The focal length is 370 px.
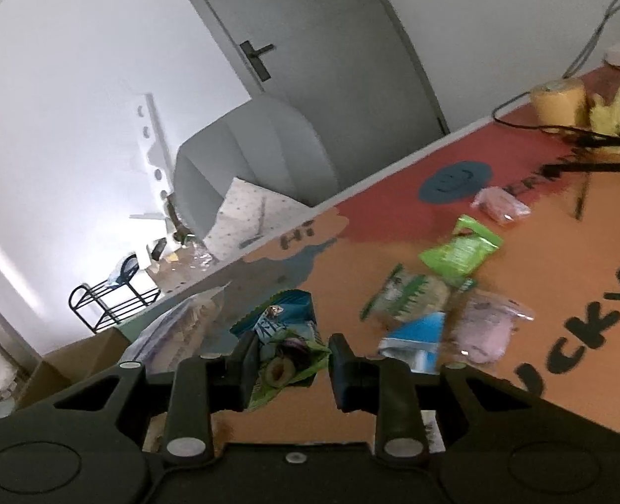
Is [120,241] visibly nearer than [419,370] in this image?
No

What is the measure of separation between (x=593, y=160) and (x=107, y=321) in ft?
8.771

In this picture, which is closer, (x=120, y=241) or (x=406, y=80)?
(x=406, y=80)

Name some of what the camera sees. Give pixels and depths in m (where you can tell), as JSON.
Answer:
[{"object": "cracker pack", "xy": [182, 326]}, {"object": "yellow tape roll", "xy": [557, 100], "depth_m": 0.348}, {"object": "mat", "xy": [559, 272], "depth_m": 0.237}]

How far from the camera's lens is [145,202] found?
1.947 m

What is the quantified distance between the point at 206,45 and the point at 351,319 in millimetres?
1791

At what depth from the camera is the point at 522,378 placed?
0.638 ft

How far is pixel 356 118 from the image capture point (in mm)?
1871

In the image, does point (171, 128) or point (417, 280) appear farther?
point (171, 128)

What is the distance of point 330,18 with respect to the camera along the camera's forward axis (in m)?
1.611

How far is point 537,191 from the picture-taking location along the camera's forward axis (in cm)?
32.0

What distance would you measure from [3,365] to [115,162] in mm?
1961

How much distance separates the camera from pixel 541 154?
1.191 feet

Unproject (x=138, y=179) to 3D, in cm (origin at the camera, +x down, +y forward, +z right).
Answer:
(-40.3, 188.4, -94.6)

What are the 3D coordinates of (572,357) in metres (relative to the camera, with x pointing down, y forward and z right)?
(0.065, 0.182, 0.164)

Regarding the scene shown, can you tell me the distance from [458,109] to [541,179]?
1.526 meters

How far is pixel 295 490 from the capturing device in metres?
0.047

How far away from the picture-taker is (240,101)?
1.774 metres
